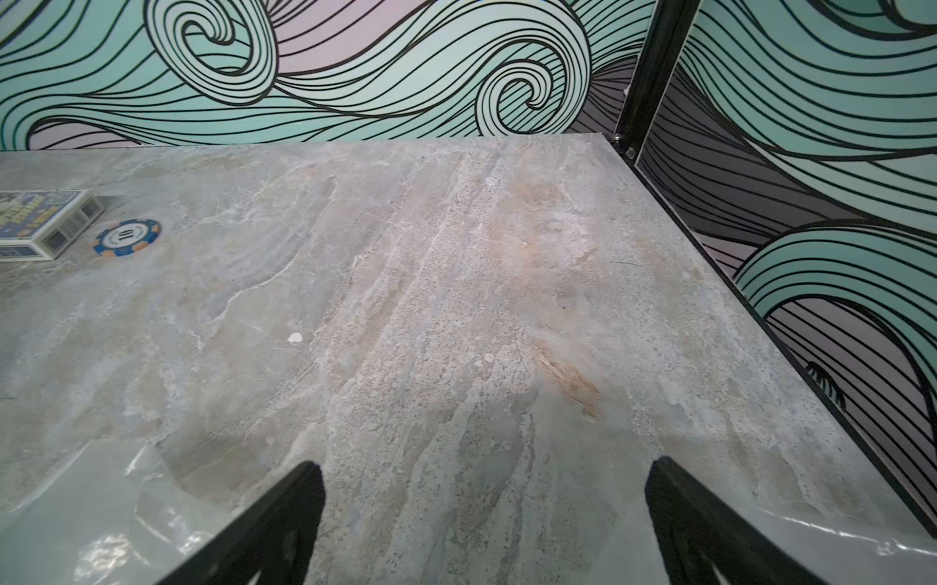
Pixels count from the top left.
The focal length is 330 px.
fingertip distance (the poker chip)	31.6 cm
